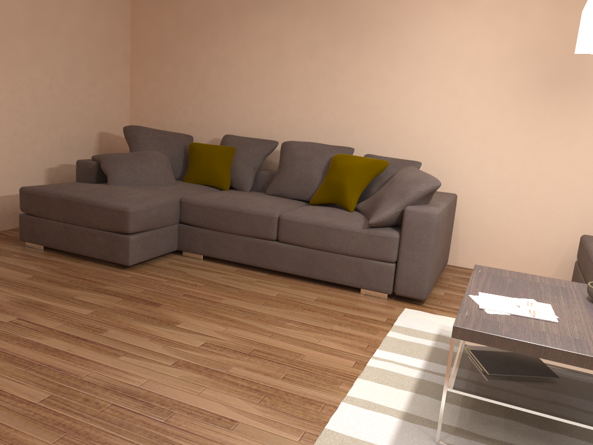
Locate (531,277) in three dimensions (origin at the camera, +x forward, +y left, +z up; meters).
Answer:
(2.97, -1.36, -0.32)

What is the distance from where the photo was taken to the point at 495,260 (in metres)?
5.05

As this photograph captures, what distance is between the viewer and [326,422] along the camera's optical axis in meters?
2.36

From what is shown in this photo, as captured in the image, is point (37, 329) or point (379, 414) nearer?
point (379, 414)

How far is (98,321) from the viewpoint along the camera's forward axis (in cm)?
322

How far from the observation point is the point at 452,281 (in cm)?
468

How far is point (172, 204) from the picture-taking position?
458cm

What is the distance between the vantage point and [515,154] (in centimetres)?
483

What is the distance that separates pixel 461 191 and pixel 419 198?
4.45 ft

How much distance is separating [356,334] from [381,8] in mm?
3385

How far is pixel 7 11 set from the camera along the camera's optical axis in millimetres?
4839

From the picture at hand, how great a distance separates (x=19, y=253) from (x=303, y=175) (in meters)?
2.62

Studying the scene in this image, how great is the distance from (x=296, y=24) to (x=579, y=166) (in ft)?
10.3

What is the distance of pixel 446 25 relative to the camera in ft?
16.0

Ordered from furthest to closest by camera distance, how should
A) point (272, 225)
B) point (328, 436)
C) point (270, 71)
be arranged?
1. point (270, 71)
2. point (272, 225)
3. point (328, 436)

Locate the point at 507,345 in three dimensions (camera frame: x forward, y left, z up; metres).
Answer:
(2.07, -0.85, -0.50)

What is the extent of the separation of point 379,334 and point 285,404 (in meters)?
1.09

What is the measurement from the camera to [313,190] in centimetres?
488

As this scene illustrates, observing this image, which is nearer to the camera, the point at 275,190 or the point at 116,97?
the point at 275,190

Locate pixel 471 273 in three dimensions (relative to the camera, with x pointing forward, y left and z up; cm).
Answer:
(499, -170, -49)

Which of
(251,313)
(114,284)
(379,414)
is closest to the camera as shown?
(379,414)

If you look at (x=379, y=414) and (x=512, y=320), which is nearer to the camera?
(x=512, y=320)

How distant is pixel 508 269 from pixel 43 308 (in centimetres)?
408
